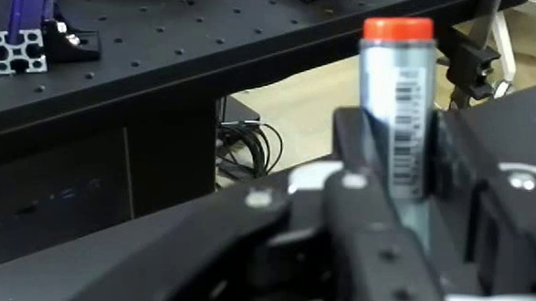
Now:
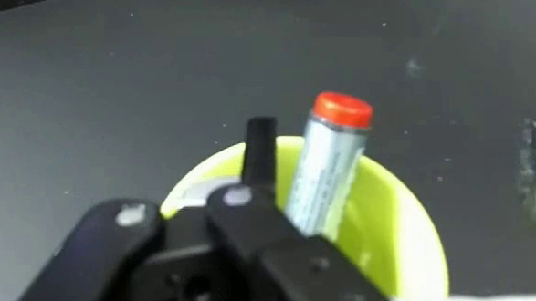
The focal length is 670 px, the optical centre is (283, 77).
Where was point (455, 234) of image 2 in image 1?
out of view
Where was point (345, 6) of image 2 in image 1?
hidden
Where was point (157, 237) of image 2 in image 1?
on the gripper
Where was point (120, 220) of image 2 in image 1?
on the gripper
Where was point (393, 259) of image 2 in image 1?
out of view
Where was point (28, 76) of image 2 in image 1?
out of view
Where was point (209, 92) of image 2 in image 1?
out of view
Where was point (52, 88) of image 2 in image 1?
out of view
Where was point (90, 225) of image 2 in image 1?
on the gripper
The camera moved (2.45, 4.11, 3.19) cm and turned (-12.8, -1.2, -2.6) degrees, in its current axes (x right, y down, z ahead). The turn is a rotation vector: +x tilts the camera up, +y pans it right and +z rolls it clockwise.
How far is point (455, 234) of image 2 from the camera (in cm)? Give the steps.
In image 1: out of view, so can't triangulate
Estimated depth ~ 30.7 cm
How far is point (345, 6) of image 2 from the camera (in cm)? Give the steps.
In image 1: hidden, so can't triangulate
Estimated depth ~ 39.9 cm
